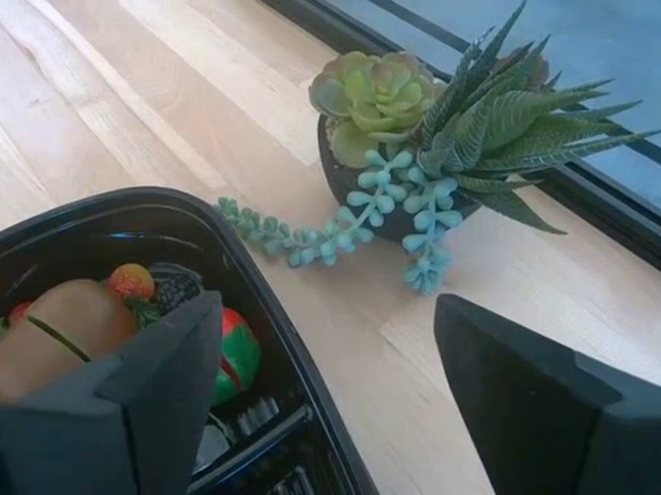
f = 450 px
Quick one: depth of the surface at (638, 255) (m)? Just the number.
0.273
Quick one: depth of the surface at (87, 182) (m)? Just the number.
0.279
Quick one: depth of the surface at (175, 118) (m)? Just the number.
0.312
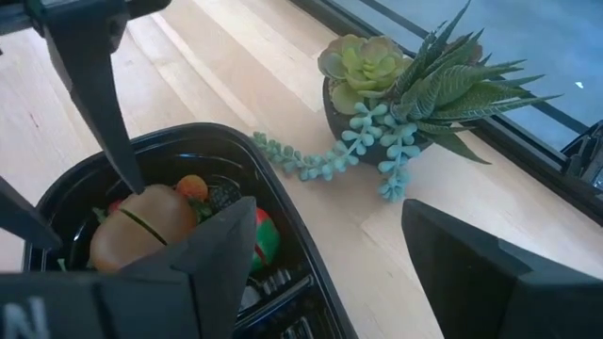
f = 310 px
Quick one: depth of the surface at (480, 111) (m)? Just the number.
0.180
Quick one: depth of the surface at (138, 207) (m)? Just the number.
0.191
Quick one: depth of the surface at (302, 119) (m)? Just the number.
0.291
